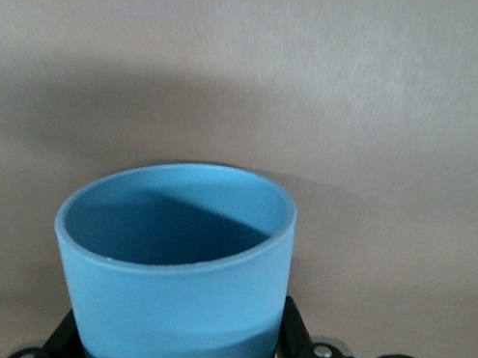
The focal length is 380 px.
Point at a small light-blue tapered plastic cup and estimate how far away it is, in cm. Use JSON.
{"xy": [177, 251], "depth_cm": 16.8}
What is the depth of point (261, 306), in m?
0.11
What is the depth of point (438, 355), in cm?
18.0
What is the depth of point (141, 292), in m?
0.10
